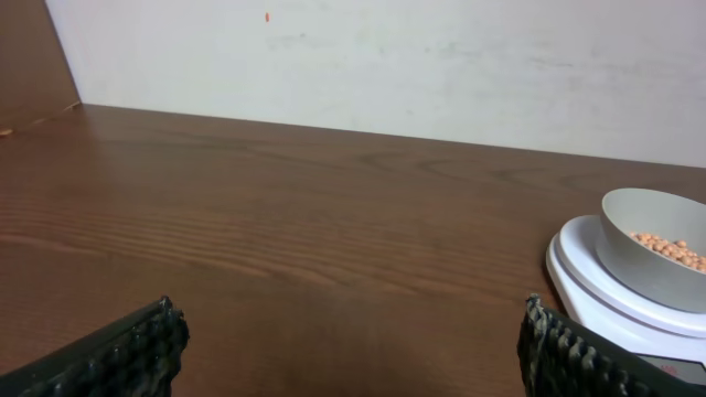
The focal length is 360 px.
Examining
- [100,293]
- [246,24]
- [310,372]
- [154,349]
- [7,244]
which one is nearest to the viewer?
[154,349]

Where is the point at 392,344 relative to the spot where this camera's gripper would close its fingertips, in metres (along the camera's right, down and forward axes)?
(0.029, 0.076, 0.174)

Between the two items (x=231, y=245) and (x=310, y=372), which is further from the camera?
(x=231, y=245)

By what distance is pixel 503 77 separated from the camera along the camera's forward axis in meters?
0.530

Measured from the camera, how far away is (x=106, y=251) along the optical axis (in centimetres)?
32.8

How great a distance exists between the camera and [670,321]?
26.2cm

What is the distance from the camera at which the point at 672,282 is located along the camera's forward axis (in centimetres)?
25.5

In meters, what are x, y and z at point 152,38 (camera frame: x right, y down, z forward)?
(-0.305, -0.243, 0.535)

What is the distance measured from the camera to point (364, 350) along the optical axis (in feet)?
0.864

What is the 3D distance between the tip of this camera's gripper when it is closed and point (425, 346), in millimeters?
198

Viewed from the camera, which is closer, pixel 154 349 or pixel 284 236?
pixel 154 349

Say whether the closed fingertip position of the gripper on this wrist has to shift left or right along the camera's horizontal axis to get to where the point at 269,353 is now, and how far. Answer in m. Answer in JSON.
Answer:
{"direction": "left", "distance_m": 0.060}

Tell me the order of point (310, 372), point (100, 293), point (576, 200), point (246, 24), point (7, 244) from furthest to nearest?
1. point (246, 24)
2. point (576, 200)
3. point (7, 244)
4. point (100, 293)
5. point (310, 372)

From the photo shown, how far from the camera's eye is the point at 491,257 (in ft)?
1.184

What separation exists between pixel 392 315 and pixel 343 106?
37.4 cm

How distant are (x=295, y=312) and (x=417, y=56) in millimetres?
406

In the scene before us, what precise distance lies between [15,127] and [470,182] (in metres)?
0.654

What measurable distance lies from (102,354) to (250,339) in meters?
0.211

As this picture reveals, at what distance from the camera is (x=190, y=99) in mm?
582

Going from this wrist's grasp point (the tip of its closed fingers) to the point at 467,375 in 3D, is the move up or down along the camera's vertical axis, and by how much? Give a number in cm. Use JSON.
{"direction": "down", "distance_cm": 9.1}

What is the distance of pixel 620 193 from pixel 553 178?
0.201 metres

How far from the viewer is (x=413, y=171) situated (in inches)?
19.59

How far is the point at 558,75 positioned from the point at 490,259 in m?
0.336

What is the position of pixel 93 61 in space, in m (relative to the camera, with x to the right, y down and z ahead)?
(-0.414, -0.218, 0.559)

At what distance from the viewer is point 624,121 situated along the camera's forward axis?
55.3 centimetres

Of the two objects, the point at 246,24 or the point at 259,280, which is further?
the point at 246,24

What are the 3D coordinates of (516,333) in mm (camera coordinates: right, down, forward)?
(129, 108, 285)
